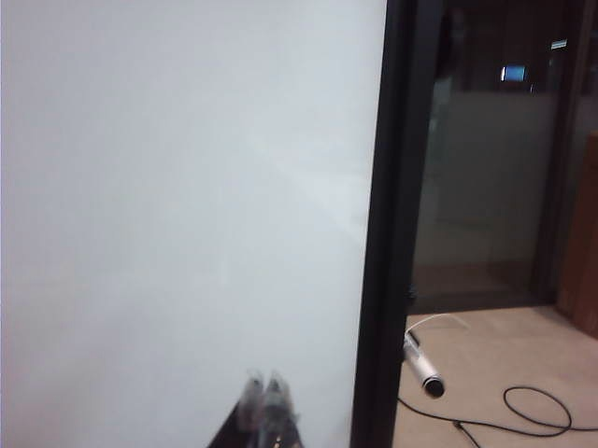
What is the distance between the camera and pixel (446, 216)?
=> Around 88.2 inches
Who's closer to the camera, pixel (390, 64) or pixel (549, 245)?
=> Pixel (390, 64)
is pixel (94, 43) further away than 5.8 inches from cam
=> Yes
Pixel (198, 265) and pixel (584, 82): which one is nearer to the camera?
=> Pixel (198, 265)
How far back from the lens is pixel (19, 232)?
=> Around 12.0 inches
